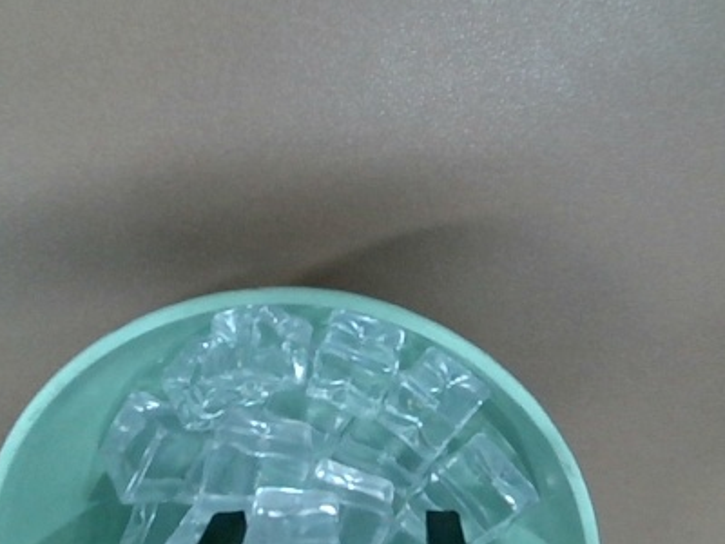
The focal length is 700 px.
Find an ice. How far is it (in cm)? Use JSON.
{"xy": [149, 452], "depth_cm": 18.1}
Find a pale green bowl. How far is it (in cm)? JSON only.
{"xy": [53, 521], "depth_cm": 17.5}
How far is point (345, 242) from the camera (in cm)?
19.2
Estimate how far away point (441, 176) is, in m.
0.188
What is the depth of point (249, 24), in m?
0.180
